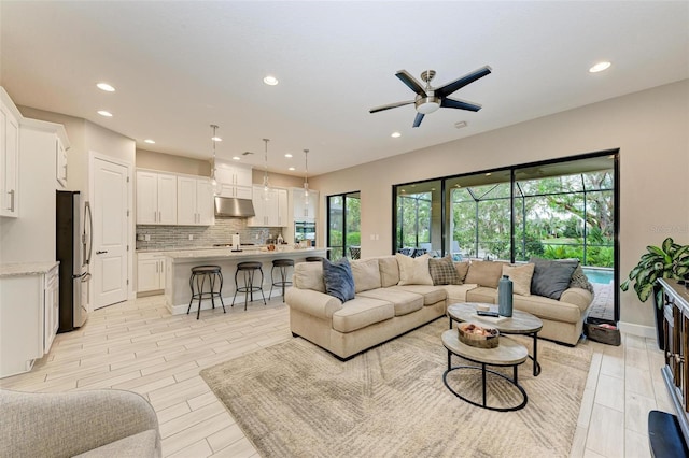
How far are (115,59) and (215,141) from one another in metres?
2.49

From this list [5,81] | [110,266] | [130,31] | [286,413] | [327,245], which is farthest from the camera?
[327,245]

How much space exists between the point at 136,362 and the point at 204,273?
1590 millimetres

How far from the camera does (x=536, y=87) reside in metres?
3.25

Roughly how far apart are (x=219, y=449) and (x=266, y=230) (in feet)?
20.8

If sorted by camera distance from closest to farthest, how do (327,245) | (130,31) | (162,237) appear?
(130,31) → (162,237) → (327,245)

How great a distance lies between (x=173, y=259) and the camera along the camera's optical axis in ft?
13.8

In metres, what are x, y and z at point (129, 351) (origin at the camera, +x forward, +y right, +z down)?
(2.96, -2.32, 1.32)

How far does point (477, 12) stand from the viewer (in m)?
2.11

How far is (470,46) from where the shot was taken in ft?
8.26

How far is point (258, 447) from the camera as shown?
1.65 metres

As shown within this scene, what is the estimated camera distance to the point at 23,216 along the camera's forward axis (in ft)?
10.2

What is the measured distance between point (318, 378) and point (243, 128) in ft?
12.8

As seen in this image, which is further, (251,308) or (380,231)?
(380,231)

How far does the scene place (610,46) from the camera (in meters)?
2.52

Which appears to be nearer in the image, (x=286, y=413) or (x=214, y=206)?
(x=286, y=413)

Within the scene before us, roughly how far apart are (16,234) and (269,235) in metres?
4.92

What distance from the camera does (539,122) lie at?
13.6 ft

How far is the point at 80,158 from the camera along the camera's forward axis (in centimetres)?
415

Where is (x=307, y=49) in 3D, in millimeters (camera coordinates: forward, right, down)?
(2559, -347, -1676)

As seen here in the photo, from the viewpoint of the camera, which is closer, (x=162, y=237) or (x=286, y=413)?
(x=286, y=413)

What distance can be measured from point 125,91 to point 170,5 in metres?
1.86

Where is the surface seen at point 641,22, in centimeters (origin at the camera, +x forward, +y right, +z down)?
(223, 241, -169)
